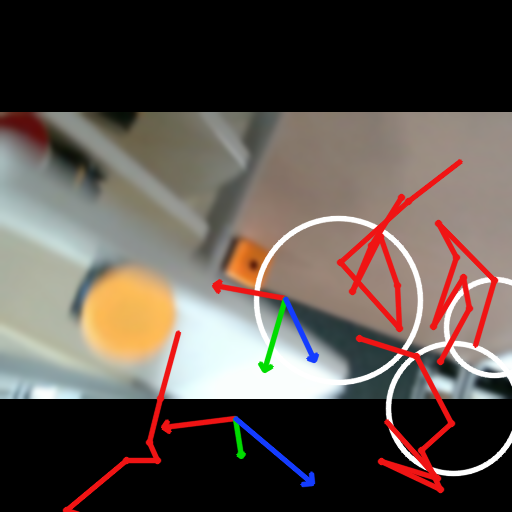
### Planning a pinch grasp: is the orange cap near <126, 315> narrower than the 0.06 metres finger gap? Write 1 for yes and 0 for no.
1

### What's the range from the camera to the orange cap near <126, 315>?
~0.213 metres.

